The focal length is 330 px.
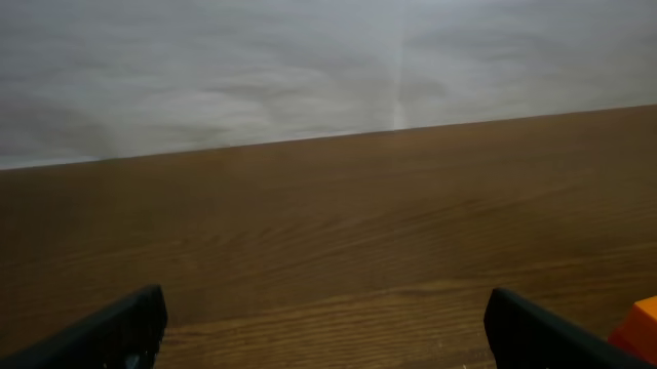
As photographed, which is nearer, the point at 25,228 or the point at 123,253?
the point at 123,253

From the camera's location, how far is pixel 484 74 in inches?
25.53

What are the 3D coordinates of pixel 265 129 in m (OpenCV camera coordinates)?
(-0.106, -0.106, 0.631)

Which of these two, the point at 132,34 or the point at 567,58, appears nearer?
the point at 132,34

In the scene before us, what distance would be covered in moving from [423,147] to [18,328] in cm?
58.1

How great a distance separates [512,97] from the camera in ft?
2.247

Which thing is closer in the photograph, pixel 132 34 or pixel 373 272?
pixel 373 272

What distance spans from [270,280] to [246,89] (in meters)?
0.376

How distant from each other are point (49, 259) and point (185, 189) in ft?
0.592

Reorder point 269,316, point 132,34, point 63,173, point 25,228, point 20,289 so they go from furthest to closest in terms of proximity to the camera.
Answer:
point 63,173
point 132,34
point 25,228
point 20,289
point 269,316

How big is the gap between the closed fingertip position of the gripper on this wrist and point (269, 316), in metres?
0.221

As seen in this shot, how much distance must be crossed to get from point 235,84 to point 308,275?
0.387 meters

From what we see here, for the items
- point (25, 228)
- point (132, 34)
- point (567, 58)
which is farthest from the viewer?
point (567, 58)

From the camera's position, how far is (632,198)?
1.440ft

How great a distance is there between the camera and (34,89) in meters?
0.524

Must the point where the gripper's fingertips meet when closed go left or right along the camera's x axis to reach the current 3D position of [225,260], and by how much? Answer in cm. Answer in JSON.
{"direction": "left", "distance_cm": 10.4}

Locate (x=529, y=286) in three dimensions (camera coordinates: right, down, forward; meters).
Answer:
(0.199, 0.097, 0.315)

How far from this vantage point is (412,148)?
0.598 metres

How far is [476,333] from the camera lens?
0.273 meters

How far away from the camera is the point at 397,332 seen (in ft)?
0.910

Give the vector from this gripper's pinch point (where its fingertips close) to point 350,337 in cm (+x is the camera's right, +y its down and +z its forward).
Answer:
(2.4, 9.1, 17.9)

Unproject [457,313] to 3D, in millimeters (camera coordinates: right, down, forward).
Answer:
(120, 113, 292)

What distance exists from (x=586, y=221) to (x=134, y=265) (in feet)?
1.724

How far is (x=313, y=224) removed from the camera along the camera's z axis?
412 millimetres

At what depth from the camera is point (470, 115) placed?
2.263 feet

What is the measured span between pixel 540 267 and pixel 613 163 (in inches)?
12.91

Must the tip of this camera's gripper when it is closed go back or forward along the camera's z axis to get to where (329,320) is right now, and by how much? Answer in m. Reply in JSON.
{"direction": "forward", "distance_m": 0.194}
